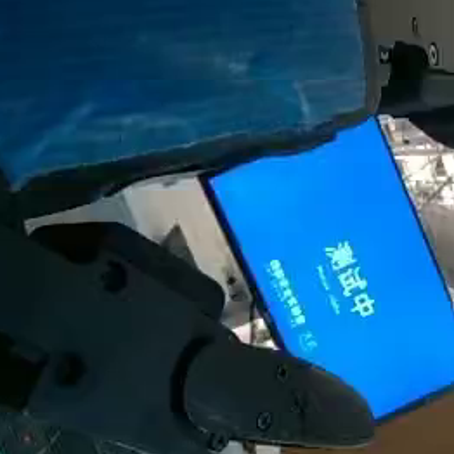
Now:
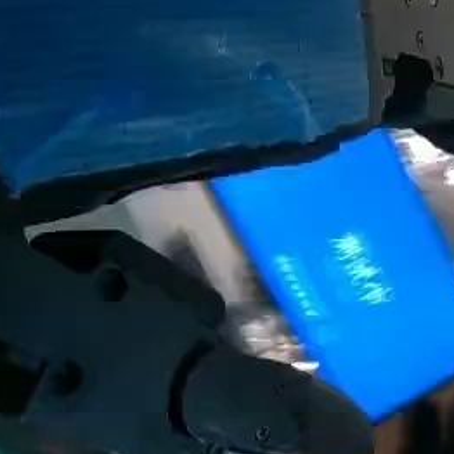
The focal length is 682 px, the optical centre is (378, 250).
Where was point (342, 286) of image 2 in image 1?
[334, 296]
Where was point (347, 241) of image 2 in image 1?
[342, 251]
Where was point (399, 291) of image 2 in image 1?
[388, 305]
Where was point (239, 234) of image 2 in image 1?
[235, 237]
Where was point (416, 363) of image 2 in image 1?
[403, 378]
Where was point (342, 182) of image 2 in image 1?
[341, 192]
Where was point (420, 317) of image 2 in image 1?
[409, 333]
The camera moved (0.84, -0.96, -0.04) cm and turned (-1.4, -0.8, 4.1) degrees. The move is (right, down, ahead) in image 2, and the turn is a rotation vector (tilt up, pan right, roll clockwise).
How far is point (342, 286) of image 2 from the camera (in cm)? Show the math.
In image 1: (334, 296)
Lens distortion: small
Without the rotation = (334, 296) rotated by (1.4, 0.8, -4.1) degrees = (346, 282)
Disparity in x = 346 - 342 = 4 px, too small to triangulate
Depth by eye ~ 135.6 cm
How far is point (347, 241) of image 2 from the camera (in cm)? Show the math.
In image 1: (342, 251)
Lens distortion: small
Without the rotation = (342, 251) rotated by (1.4, 0.8, -4.1) degrees = (351, 237)
Disparity in x = 351 - 347 = 4 px, too small to triangulate
Depth by eye ~ 135.9 cm
